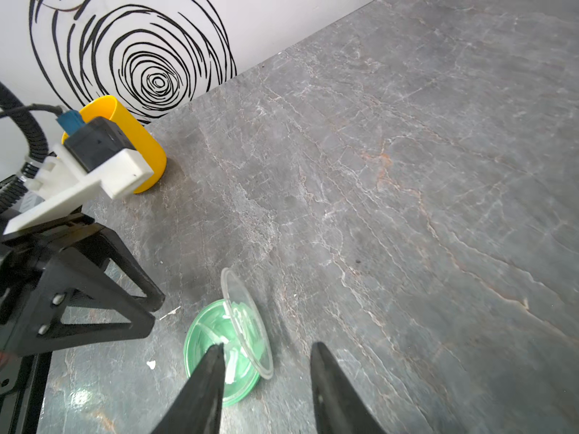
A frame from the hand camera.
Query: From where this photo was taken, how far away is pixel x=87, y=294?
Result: 14.9 centimetres.
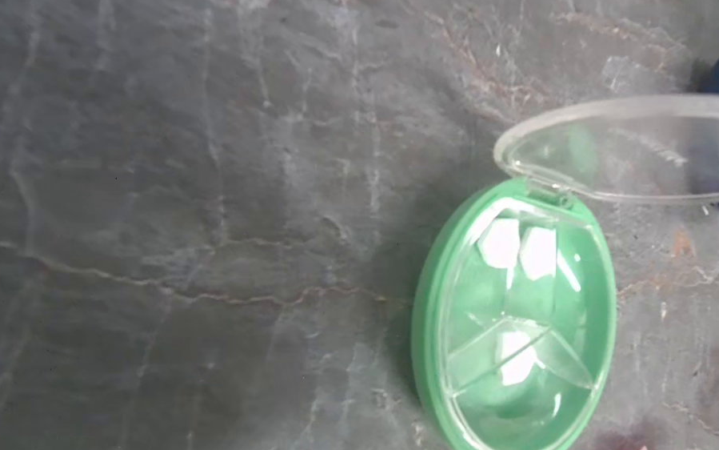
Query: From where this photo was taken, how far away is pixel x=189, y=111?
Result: 11.3 centimetres.
